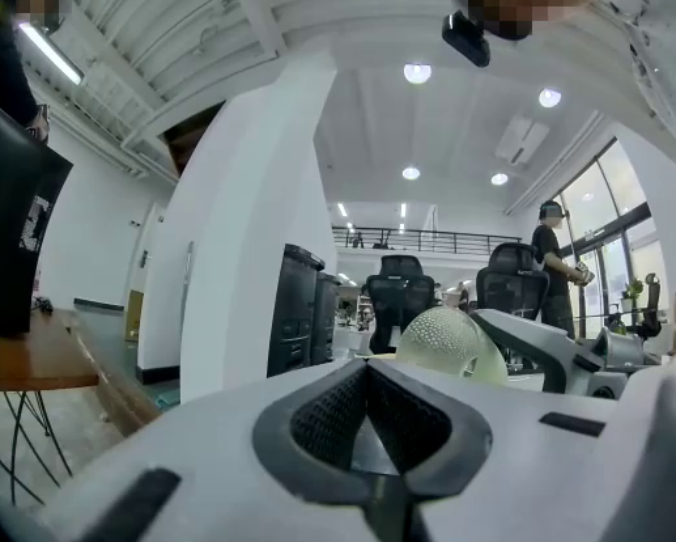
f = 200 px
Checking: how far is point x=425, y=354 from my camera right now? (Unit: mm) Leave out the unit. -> 162
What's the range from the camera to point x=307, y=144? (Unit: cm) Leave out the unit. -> 89
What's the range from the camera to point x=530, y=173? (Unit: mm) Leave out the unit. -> 3865
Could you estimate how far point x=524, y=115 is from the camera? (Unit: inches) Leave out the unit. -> 103
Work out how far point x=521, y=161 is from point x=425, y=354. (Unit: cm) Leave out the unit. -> 689
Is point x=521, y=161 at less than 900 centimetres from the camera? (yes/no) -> Yes.
